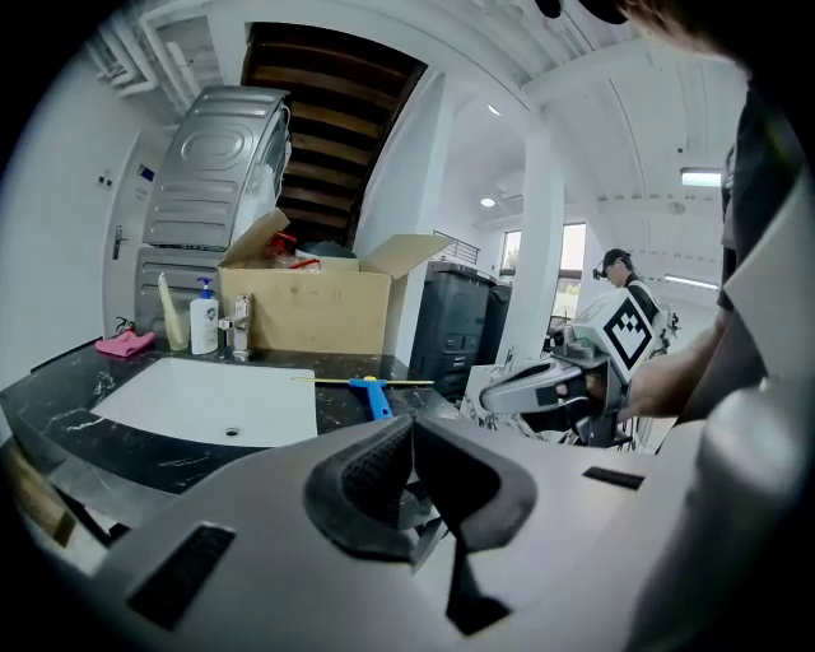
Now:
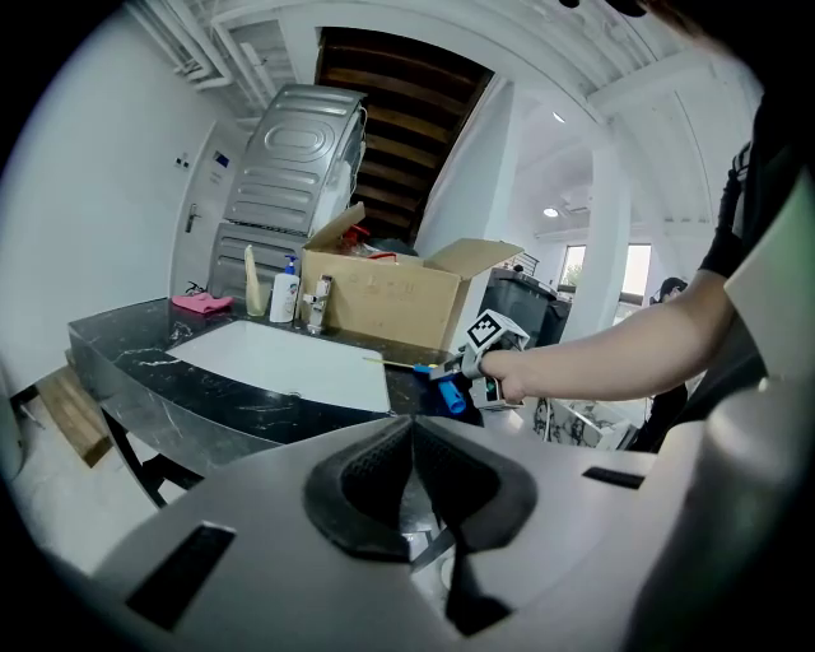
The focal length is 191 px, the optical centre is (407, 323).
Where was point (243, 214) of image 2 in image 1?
[162, 235]
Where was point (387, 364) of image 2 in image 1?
[319, 383]
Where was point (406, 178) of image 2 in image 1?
[339, 177]
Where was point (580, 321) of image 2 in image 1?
[522, 303]
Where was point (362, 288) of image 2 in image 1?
[285, 302]
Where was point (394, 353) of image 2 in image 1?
[329, 368]
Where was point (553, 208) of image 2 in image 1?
[490, 197]
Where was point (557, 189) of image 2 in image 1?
[493, 178]
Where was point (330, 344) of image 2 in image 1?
[258, 369]
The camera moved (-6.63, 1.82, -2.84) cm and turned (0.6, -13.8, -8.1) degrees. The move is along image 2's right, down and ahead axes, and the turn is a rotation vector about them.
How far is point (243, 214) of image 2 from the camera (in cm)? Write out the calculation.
Match in image 1: (162, 235)
Lens distortion: too large to triangulate
Estimated depth: about 66.2 cm
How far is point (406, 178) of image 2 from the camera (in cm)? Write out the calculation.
Match in image 1: (339, 177)
Lens distortion: too large to triangulate
Estimated depth: about 170.8 cm
